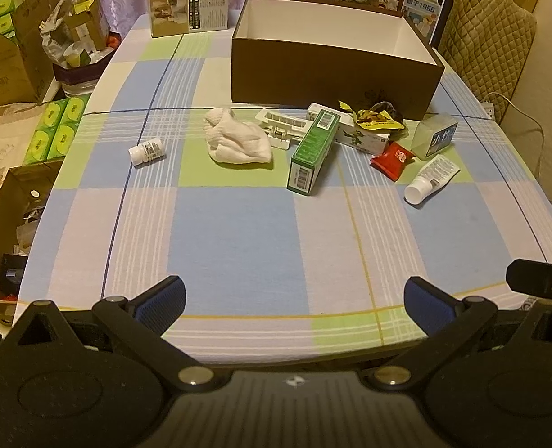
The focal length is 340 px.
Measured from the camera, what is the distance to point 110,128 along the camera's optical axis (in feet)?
1.57

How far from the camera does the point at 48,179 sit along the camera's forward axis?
66.5cm

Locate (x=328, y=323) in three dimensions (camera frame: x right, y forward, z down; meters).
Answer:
(0.052, 0.333, 0.102)

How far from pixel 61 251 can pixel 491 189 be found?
624 millimetres

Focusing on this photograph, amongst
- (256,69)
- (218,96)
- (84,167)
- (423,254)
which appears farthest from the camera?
(218,96)

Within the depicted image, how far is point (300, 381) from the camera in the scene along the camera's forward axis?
2.41 inches

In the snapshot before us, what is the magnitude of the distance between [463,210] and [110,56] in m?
1.24

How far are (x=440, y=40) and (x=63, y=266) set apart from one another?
3.456 ft

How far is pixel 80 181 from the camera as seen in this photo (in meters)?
0.41

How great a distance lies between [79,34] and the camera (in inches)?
36.02

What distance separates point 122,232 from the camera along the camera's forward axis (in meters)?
0.38

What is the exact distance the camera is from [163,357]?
68 mm

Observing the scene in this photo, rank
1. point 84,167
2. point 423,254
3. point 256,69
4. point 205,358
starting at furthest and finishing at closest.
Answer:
point 256,69 → point 84,167 → point 423,254 → point 205,358

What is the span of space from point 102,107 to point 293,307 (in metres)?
0.46

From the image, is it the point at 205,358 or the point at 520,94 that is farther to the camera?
the point at 520,94

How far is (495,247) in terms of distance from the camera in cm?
39.6

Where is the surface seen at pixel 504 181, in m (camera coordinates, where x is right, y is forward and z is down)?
(0.387, 0.475, -0.066)

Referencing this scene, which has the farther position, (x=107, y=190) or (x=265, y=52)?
(x=265, y=52)

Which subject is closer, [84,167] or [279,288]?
[279,288]

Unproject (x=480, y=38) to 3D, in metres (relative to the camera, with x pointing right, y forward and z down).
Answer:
(0.637, 0.794, -0.573)

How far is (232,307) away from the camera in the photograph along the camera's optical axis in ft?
1.10

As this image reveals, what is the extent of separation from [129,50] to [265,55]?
37.4cm

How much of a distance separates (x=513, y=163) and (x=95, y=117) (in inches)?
29.69
